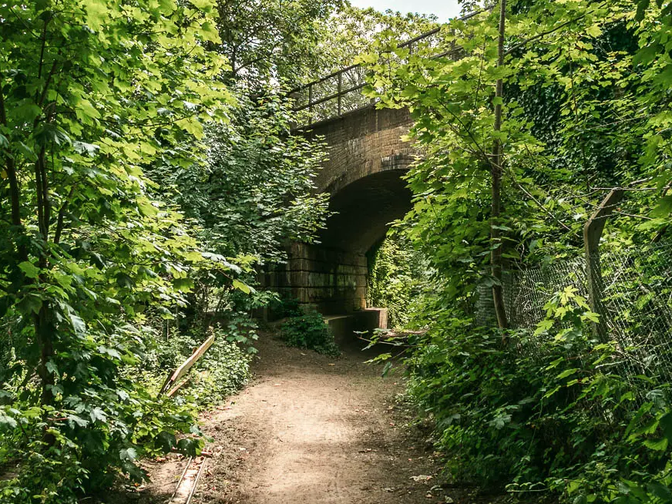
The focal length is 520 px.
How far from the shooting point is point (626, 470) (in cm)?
299

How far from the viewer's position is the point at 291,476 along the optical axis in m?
5.16

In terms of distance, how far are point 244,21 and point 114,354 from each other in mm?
14304

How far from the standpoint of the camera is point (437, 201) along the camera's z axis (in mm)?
4971

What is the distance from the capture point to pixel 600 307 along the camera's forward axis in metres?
3.60

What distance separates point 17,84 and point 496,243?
3.93m

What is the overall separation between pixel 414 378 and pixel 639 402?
2901 millimetres

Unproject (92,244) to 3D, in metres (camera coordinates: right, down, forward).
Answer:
(-1.79, -0.05, 3.88)

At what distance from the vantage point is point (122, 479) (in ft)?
14.7

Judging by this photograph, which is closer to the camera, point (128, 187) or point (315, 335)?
point (128, 187)

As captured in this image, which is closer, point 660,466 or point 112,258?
point 660,466

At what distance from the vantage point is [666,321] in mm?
3240

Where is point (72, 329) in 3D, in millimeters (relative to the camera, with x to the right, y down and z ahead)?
(-1672, 492, 3344)

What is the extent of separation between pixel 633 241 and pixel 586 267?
59cm

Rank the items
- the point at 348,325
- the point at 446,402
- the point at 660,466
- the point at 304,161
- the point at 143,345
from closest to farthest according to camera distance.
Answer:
the point at 660,466
the point at 143,345
the point at 446,402
the point at 304,161
the point at 348,325

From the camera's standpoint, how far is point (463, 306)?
5.71 m

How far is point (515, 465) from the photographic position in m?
4.03

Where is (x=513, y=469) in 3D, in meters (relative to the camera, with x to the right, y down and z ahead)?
(1.40, 1.71, 4.10)

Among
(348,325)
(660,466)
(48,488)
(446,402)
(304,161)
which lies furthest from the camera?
(348,325)

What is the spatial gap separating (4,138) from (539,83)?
23.2 ft

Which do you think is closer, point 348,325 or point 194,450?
point 194,450

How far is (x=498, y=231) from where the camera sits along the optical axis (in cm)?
493

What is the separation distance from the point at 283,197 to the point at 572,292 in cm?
1028
